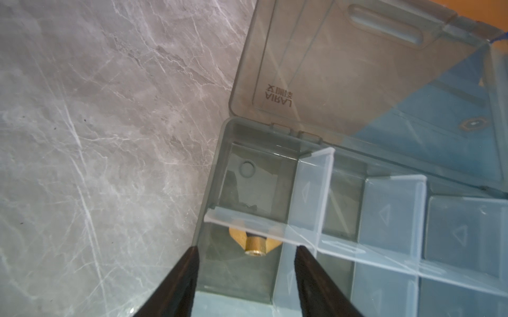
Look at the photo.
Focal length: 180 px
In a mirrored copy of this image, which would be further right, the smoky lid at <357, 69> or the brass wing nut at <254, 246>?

the brass wing nut

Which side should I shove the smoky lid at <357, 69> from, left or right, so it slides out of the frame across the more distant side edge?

right

